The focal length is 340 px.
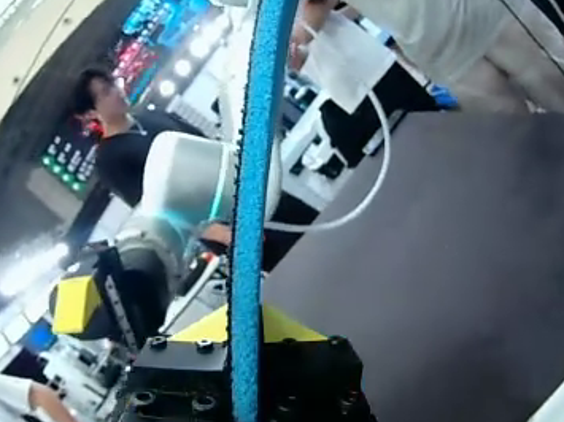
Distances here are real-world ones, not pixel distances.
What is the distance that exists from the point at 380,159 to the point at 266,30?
0.80m

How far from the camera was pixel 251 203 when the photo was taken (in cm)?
7.0

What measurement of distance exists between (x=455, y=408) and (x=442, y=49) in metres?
0.72

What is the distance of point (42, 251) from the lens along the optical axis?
5450 mm

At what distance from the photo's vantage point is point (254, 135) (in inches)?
2.63

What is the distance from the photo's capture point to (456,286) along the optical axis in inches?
14.73

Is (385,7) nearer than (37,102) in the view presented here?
Yes

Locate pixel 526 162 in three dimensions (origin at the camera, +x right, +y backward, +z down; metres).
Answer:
(0.336, -0.366, -0.055)

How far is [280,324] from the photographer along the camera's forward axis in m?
0.10

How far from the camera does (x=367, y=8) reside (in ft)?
2.19

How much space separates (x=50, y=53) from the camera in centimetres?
410.8

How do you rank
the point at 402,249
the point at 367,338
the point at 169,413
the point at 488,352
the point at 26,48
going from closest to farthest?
the point at 169,413, the point at 488,352, the point at 367,338, the point at 402,249, the point at 26,48

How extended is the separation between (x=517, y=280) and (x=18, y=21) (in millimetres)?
6486

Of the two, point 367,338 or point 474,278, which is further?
point 367,338

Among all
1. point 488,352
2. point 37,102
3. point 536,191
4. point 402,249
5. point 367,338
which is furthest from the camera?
point 37,102

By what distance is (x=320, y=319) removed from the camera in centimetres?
59.8

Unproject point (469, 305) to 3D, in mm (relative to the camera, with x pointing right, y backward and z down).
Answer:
(218, -337, 113)

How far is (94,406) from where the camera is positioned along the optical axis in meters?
4.20

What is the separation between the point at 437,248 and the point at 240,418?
448 mm

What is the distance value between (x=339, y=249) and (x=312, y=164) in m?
2.79

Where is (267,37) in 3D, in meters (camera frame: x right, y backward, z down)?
(-0.002, -0.062, -0.035)

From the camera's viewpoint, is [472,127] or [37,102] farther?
[37,102]

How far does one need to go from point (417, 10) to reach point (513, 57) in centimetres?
27.3
